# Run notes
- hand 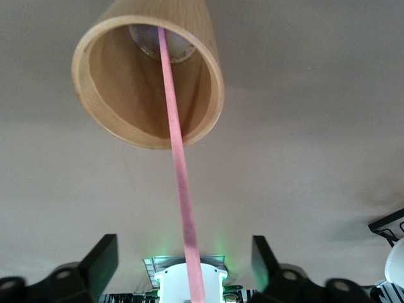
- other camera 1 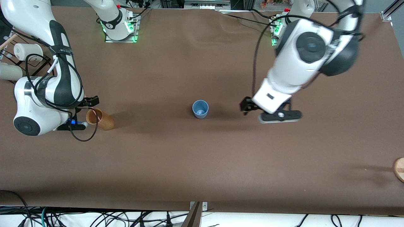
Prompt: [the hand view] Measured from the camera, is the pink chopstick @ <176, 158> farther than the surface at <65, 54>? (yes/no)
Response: No.

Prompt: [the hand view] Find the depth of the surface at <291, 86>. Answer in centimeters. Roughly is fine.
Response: 27 centimetres.

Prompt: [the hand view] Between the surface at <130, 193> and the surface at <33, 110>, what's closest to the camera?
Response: The surface at <33, 110>.

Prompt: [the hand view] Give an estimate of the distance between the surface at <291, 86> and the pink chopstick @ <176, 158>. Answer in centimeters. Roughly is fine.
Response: 19 centimetres.

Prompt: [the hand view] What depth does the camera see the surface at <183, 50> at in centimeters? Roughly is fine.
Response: 23 centimetres.

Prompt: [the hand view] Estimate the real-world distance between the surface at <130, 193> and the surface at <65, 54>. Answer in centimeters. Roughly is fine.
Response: 23 centimetres.

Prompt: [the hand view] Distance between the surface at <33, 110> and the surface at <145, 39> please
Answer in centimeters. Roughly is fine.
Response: 16 centimetres.

